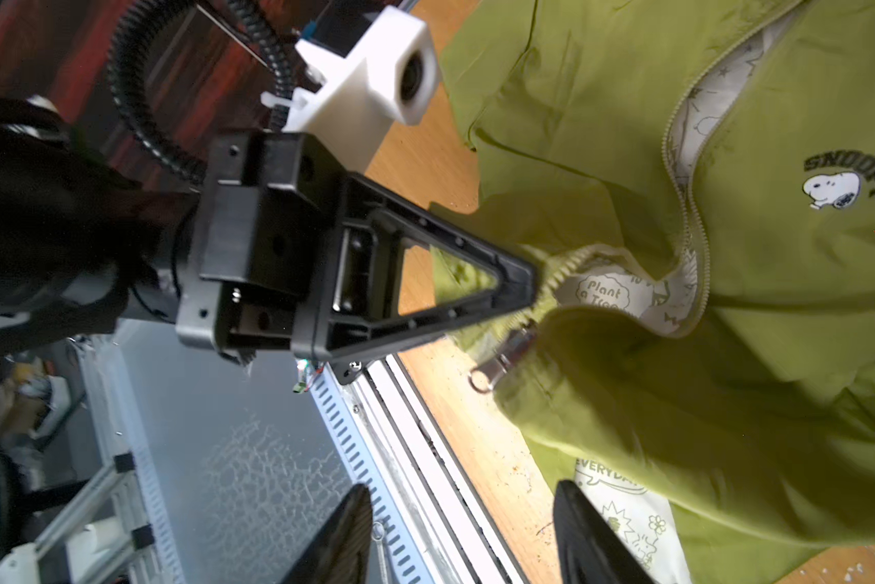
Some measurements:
[request] If the robot grabbed the zipper teeth located at column 688, row 201 when it meant to grab the white chest logo located at column 835, row 191, did it err to the right or left?
Options: right | left
[reply] left
[request] If the robot exchanged the positions of the white chest logo located at column 835, row 191 and the zipper teeth located at column 688, row 201, would the zipper teeth located at column 688, row 201 appear on the left or right of the white chest logo located at column 835, row 191?
Options: right | left
[reply] right
